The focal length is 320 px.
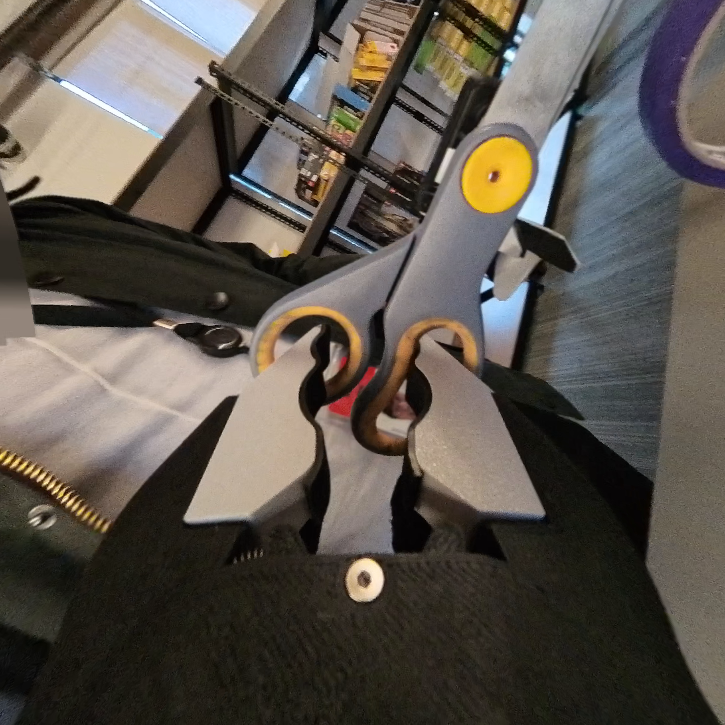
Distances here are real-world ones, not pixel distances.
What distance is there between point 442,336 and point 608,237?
1.70m

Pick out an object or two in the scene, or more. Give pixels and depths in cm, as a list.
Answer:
- yellow pivot [498,175]: 9.0 cm

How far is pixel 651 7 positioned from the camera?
1772 millimetres

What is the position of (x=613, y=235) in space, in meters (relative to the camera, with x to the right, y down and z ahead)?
(1.098, -0.557, 1.356)

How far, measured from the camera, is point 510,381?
339mm

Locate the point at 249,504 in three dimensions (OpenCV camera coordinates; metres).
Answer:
(-0.023, 0.029, 0.066)

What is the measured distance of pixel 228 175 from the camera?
5.765ft

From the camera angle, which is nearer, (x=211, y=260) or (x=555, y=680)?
(x=555, y=680)

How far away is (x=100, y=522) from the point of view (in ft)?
0.64

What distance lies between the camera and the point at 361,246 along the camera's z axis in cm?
209.3

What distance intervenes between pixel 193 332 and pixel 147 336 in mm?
33

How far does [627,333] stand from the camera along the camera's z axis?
3.694 ft

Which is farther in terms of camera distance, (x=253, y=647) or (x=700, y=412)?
(x=700, y=412)

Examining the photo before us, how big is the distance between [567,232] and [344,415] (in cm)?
192.5

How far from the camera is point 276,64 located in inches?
69.65

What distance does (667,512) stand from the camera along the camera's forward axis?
225 mm

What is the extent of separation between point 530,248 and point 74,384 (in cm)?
32.4

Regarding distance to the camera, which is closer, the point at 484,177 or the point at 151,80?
the point at 484,177
